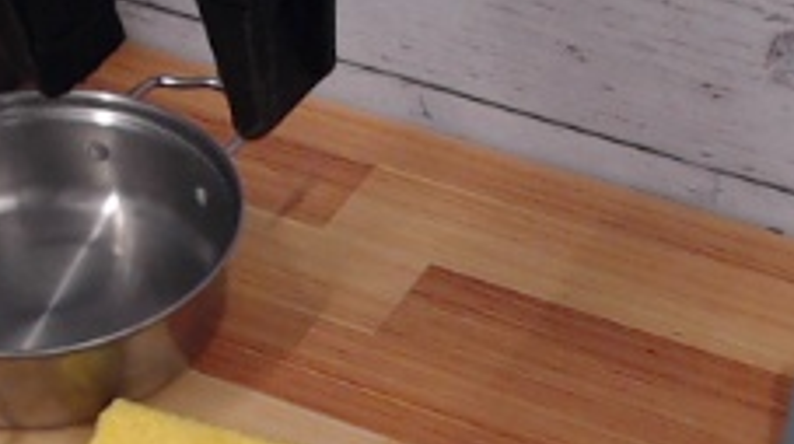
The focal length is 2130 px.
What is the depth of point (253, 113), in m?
0.422
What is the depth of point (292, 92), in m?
0.429
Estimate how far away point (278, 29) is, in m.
0.420
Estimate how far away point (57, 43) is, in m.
0.451
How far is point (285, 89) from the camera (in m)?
0.426
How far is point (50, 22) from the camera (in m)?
0.447
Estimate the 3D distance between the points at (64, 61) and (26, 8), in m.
0.017
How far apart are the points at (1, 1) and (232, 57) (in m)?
0.059
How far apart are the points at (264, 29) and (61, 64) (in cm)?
6.9
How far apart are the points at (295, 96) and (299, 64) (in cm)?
0.6
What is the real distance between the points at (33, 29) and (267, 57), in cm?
6.4
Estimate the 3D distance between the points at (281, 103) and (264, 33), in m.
0.018
